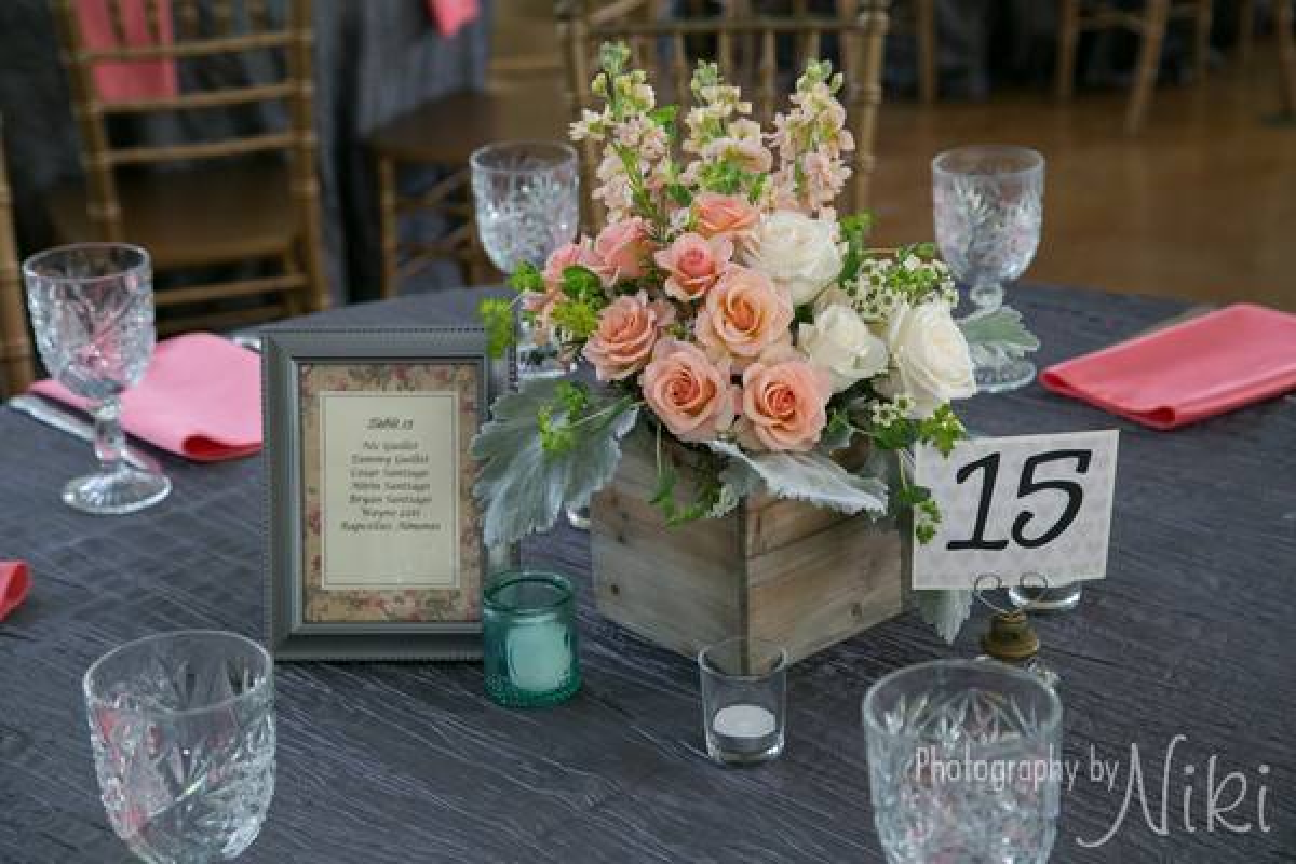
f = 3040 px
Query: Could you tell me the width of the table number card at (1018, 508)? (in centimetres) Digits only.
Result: 12.6
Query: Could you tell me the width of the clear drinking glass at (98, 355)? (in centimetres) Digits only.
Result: 7.6
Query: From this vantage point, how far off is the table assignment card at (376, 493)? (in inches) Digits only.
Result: 75.4
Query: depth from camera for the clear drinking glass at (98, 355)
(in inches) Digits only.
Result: 85.0
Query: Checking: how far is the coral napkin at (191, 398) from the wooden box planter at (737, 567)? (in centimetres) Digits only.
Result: 63.4
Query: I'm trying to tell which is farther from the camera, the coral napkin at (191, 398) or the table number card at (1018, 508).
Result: coral napkin
